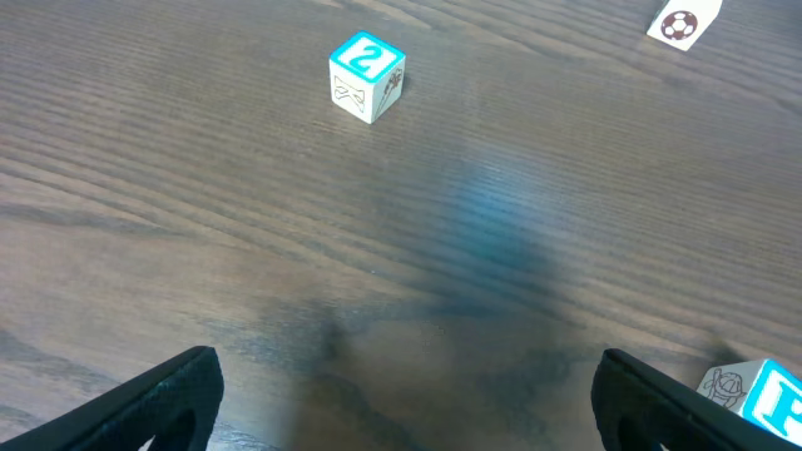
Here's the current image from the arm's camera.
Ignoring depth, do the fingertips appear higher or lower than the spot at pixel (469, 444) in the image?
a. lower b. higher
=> b.
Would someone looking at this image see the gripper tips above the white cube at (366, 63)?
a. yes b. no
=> b.
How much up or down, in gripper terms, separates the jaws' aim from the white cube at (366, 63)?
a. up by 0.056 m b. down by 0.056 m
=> a.
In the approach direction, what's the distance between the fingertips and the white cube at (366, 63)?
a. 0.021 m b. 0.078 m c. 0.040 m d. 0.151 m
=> d.
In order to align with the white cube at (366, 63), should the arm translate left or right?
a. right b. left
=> b.
